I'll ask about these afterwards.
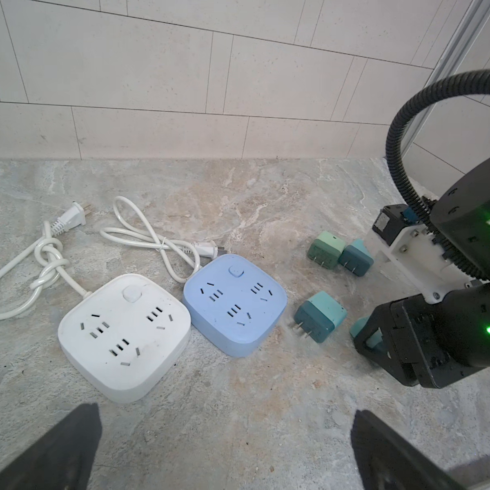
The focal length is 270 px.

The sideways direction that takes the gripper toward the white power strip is left.
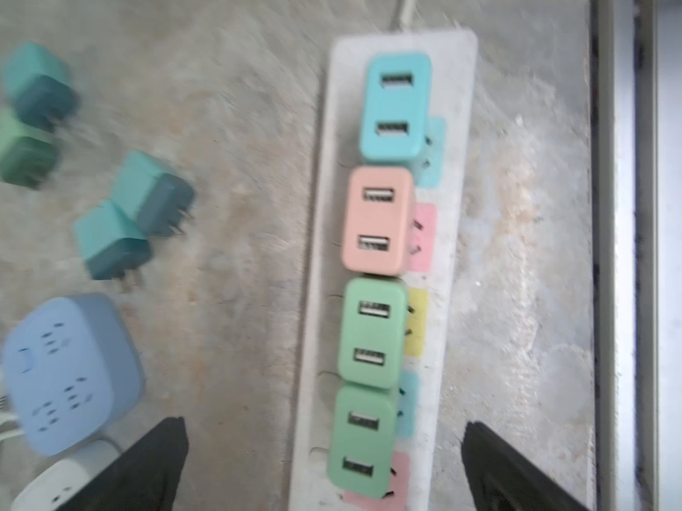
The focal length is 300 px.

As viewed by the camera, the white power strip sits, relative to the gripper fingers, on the right.
